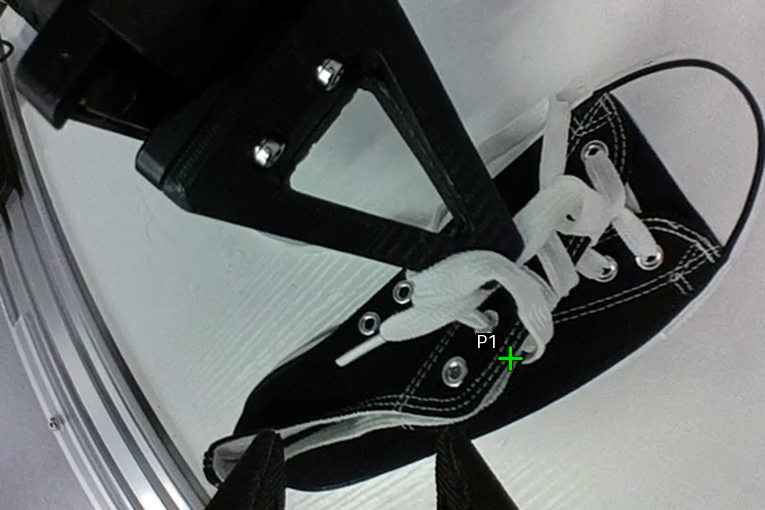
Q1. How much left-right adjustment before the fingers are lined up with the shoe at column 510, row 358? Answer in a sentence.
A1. Relative to the jaws, the side-to-side position of the shoe at column 510, row 358 is 4.1 centimeters to the right.

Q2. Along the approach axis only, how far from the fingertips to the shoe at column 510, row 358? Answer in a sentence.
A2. Looking down the gripper's axis, the fingertips are behind the shoe at column 510, row 358 by 3.5 centimeters.

